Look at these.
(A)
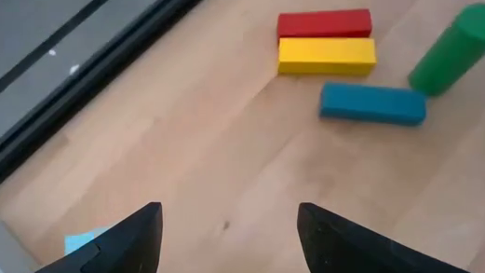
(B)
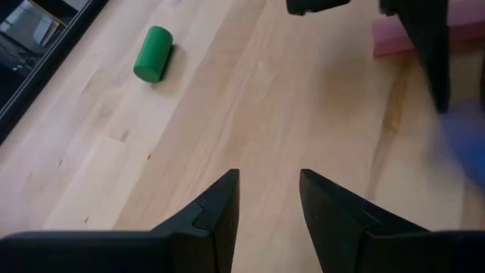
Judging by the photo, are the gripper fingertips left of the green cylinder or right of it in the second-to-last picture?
left
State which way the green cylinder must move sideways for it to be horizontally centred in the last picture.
right
